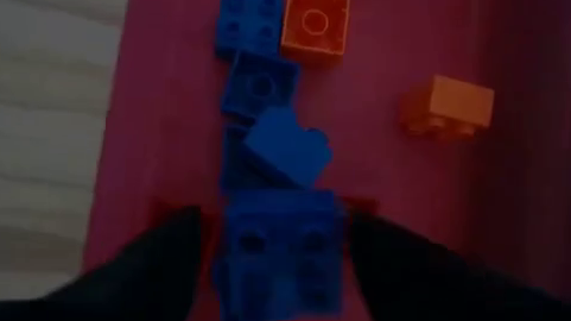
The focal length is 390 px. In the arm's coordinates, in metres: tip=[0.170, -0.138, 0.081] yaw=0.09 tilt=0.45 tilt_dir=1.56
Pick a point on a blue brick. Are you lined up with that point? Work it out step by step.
Blue brick: pixel (281, 255)
Going straight down, the gripper lands at: (276, 218)
Gap right in the image ≈ 0.002 m
Gap up in the image ≈ -0.011 m
Image right, in the arm's axes = (cos(yaw), sin(yaw)) = (cos(0.09), sin(0.09)) = (0.996, 0.090)
Image up, in the arm's axes = (-sin(yaw), cos(yaw)) = (-0.090, 0.996)
Move = gap right × image right + gap up × image up = 0.002 × (0.996, 0.090) + (-0.011) × (-0.090, 0.996) = (0.003, -0.011) m
Goal = tip + move = (0.170, -0.138) + (0.003, -0.011) = (0.173, -0.149) m
Length of the move = √(0.003² + (-0.011)²) = 0.011 m
Lined up (within 0.02 m)? 0.011 < 0.02, so yes
